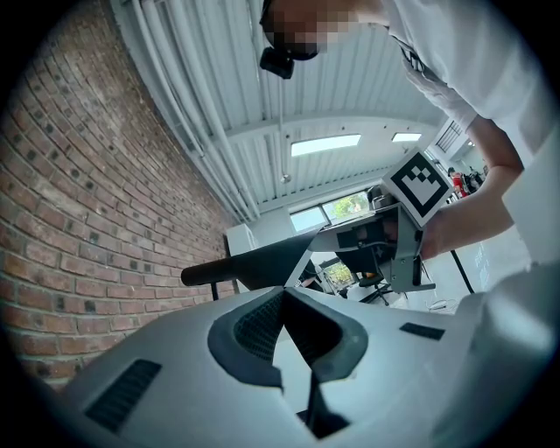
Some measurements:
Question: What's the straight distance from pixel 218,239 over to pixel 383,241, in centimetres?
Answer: 162.2 cm.

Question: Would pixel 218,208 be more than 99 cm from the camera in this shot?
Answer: Yes.

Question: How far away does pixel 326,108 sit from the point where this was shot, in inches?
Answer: 61.3 in.

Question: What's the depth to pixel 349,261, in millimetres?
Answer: 180 mm.

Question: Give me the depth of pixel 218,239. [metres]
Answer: 1.486 m.

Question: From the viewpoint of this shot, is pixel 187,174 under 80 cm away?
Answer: No.

